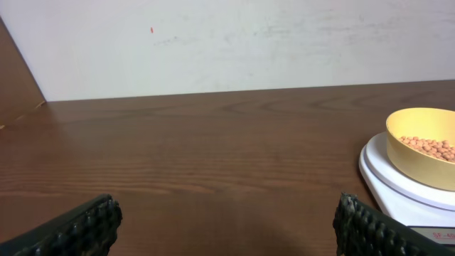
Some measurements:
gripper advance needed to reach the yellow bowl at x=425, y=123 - 206 mm
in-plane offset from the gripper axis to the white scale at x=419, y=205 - right: 207 mm / down: 111 mm
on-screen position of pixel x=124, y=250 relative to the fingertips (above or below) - below
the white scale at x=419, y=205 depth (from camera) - 247 mm
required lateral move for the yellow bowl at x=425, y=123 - right
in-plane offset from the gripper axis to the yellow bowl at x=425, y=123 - right: 262 mm / down: 56 mm
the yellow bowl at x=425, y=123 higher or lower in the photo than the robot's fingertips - higher
